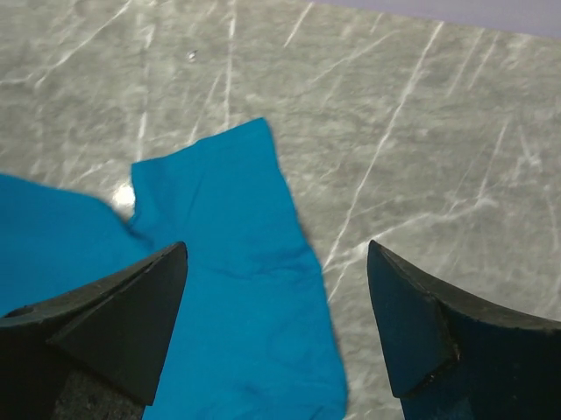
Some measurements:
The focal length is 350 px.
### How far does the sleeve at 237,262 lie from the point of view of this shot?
approx. 37 centimetres

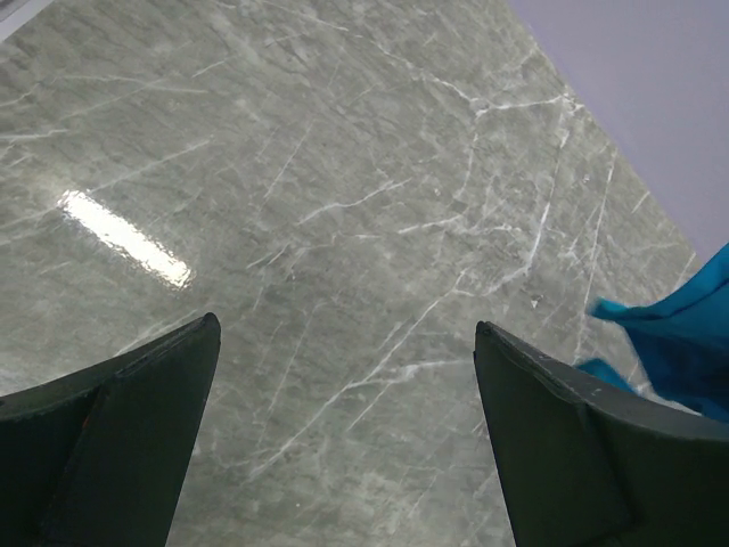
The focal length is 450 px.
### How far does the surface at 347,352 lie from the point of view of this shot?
approx. 39 centimetres

